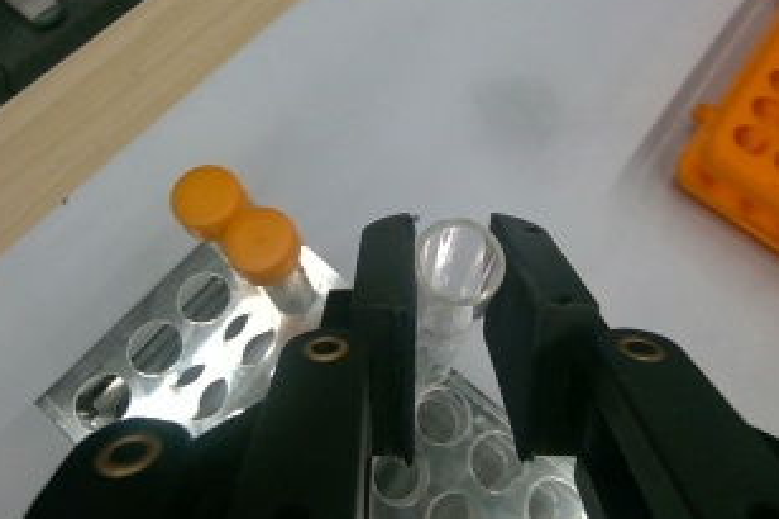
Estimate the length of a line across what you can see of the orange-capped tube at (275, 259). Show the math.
Real size ≈ 1.8 cm
Endpoints: (243, 276), (299, 248)
Apparent size = √((299 − 243)² + (276 − 248)²) = 63 px
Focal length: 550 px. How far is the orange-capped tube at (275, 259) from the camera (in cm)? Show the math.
Distance = focal length × real size ÷ apparent size = 550 × 1.8 ÷ 63 = 15.7 cm
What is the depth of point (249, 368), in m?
0.193
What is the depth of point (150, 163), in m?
0.305
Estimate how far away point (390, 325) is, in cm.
7.8
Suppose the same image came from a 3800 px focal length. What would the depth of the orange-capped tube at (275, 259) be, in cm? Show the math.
Distance = focal length × real size ÷ apparent size = 3800 × 1.8 ÷ 63 = 108.6 cm
